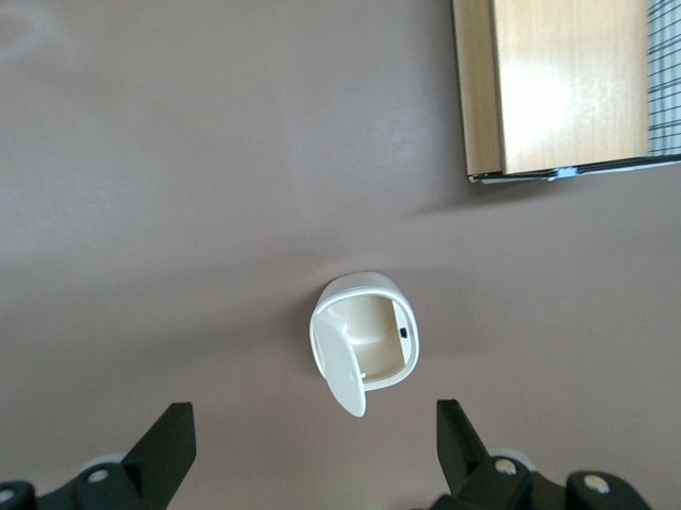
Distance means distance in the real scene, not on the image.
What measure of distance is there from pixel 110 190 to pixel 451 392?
0.62 metres

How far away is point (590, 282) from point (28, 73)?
89.6 centimetres

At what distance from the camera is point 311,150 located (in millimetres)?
604

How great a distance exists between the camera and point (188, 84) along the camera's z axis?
591 mm

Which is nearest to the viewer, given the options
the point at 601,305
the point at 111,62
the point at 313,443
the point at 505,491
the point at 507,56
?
the point at 505,491

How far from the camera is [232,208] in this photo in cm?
62.1

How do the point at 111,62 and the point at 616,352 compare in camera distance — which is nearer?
the point at 111,62

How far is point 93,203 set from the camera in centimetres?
62.4

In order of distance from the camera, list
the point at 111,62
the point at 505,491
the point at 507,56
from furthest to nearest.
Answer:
the point at 111,62 → the point at 507,56 → the point at 505,491

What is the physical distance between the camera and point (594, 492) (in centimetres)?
8.5

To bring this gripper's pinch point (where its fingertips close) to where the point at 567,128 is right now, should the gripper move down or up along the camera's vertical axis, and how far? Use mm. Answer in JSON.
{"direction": "up", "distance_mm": 193}

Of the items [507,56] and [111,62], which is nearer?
[507,56]

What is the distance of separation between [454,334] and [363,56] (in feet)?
1.44

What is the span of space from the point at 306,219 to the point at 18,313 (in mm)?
495

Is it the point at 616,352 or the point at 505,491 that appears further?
the point at 616,352

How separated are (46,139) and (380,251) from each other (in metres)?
0.53

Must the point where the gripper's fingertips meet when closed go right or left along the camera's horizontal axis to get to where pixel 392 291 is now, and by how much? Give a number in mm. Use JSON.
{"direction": "right", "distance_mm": 68}

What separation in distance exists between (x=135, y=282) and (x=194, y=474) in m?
0.35

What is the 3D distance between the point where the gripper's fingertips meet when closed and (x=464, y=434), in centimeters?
6.1

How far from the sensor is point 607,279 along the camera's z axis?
24.76 inches

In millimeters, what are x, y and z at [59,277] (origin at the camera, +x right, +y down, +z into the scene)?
(-454, 35, 645)

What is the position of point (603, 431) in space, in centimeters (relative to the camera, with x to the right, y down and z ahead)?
(42.9, 29.3, 67.3)

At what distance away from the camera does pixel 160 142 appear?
60.6 cm

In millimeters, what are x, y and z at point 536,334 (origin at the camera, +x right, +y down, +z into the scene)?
(303, 124, 646)

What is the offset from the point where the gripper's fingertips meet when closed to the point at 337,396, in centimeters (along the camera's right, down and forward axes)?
(0.1, 11.7, 33.9)

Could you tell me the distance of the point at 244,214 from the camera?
62.2cm

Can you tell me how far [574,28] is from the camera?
42.7cm
